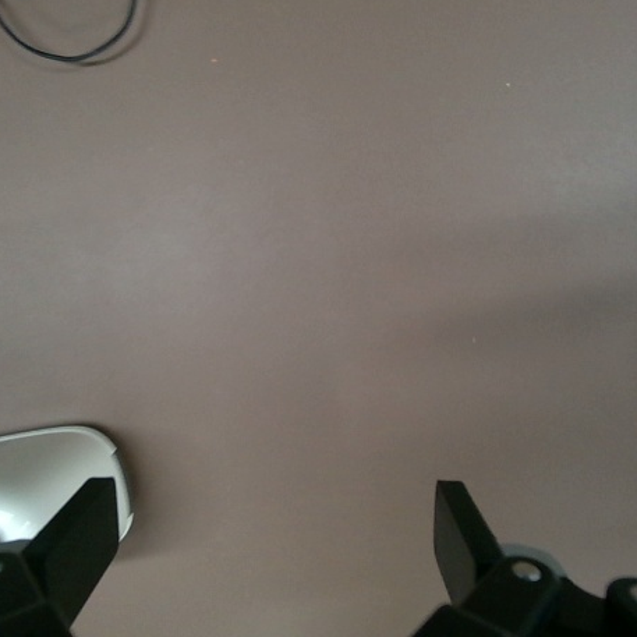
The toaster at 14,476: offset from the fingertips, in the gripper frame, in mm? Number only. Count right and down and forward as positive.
-235, 101, 273
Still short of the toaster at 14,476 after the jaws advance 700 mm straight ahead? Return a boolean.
False
